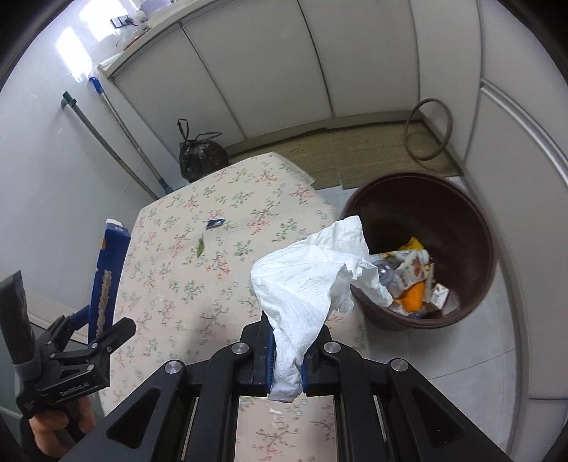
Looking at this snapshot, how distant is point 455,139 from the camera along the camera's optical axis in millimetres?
495

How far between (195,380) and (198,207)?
0.471 m

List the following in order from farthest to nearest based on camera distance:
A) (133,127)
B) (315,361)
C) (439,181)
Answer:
(133,127), (439,181), (315,361)

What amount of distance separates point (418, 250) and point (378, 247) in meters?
0.098

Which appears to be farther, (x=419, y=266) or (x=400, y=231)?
(x=400, y=231)

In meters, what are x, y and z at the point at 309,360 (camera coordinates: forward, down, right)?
(0.074, 0.042, 0.009)

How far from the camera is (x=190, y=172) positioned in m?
0.796

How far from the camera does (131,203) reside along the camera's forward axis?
2.245 ft

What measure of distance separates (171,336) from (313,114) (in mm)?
907

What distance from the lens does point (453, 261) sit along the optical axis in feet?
1.134

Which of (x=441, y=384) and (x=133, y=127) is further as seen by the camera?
(x=133, y=127)

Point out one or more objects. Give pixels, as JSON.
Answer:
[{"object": "bin", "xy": [476, 220]}, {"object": "crumpled tissue", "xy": [312, 280]}]

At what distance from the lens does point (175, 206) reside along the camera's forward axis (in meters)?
0.512

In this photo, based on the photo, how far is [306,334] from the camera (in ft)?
0.276

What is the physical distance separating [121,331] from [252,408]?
0.210 metres

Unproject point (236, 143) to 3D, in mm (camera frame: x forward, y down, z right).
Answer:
(908, -486, -225)

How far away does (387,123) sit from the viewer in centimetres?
79.1

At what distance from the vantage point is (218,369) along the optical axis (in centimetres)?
6.4
